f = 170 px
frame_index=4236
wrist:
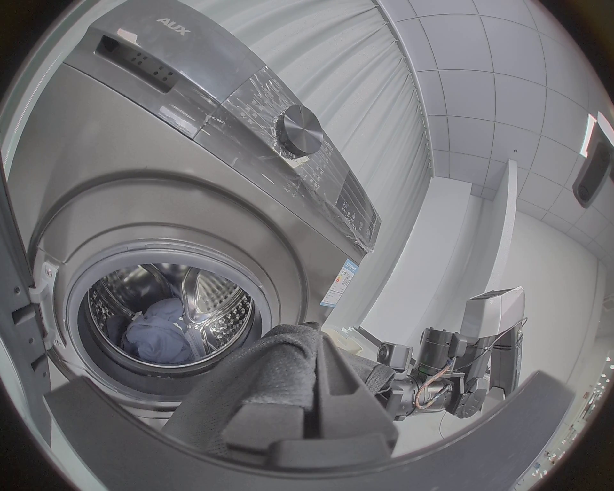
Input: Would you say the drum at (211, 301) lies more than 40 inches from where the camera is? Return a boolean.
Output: False
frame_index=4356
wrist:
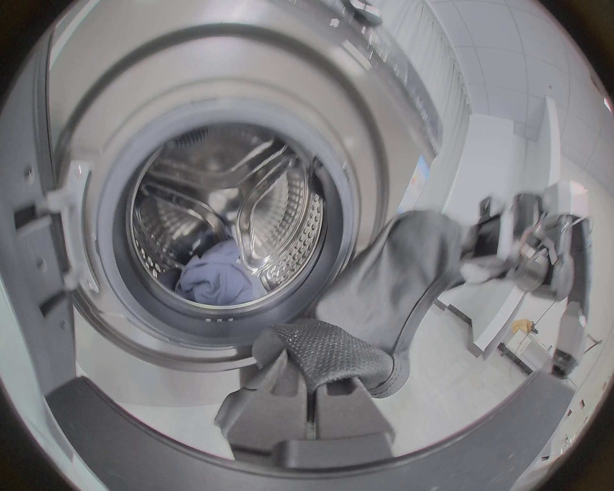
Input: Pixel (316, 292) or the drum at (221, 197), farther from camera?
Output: The drum at (221, 197)
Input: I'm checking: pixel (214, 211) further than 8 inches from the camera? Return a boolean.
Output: True
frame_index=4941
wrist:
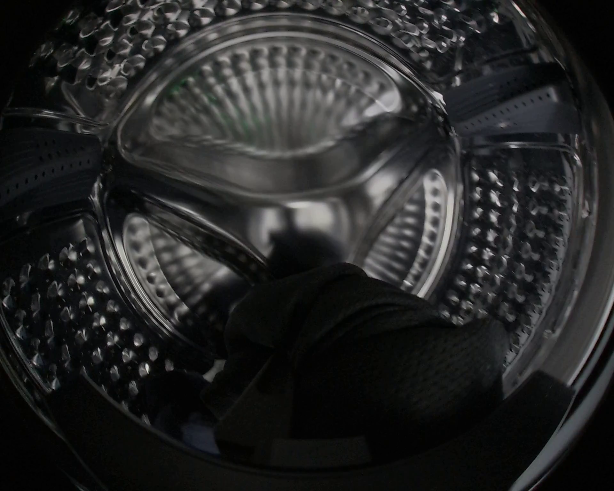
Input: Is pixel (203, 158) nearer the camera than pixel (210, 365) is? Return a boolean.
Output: True
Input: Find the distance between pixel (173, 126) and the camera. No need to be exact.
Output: ~4 inches
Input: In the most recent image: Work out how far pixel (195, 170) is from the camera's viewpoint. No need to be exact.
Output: ~5 inches
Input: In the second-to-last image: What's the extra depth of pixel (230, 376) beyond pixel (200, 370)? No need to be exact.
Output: ~2 inches
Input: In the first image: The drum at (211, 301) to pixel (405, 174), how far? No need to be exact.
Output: ~77 inches
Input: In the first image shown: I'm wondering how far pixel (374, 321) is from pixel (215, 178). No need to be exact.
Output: ~96 inches
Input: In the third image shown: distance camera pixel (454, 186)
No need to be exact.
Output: ~8 inches
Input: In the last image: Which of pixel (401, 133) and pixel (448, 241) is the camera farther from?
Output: Pixel (448, 241)
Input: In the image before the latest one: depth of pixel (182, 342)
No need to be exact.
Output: ~7 inches
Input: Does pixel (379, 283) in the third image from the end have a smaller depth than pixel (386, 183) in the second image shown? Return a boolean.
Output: False
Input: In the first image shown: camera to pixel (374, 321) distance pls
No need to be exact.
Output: ~81 inches
